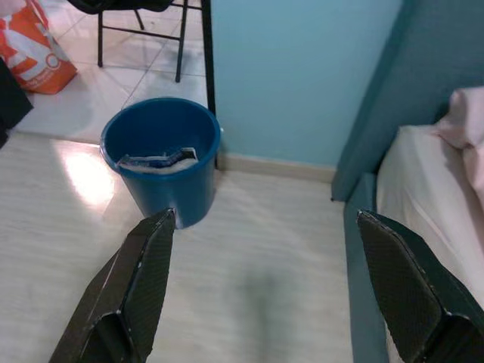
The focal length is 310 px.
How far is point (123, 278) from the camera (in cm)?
7.4
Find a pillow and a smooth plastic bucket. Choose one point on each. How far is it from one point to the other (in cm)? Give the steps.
Pillow: at (461, 128), depth: about 55.1 cm
Smooth plastic bucket: at (156, 136), depth: about 89.1 cm
Difference in the image plane: about 63.4 cm
Depth difference = 89.1 - 55.1 = 34.0 cm
Total distance = sqrt(difference in the image plane^2 + depth difference^2) = sqrt(63.4^2 + 34.0^2) = 71.9 cm
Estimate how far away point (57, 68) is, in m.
1.213
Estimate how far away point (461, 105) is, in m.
0.567
